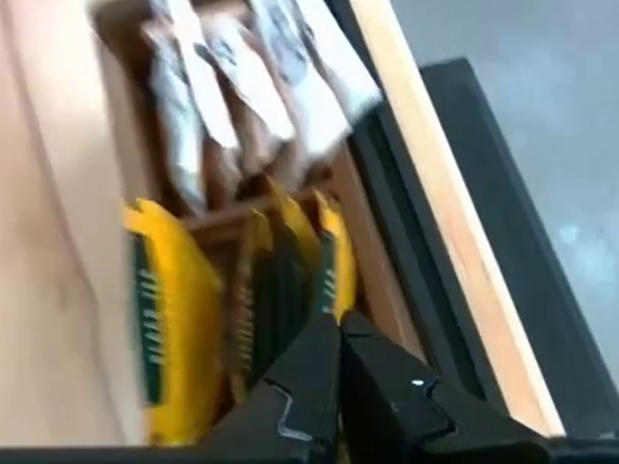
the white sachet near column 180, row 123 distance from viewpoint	15.2 cm.
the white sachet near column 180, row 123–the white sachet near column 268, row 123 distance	2.6 cm.
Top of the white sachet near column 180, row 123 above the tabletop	7.4 cm.
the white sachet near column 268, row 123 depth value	15.0 cm.
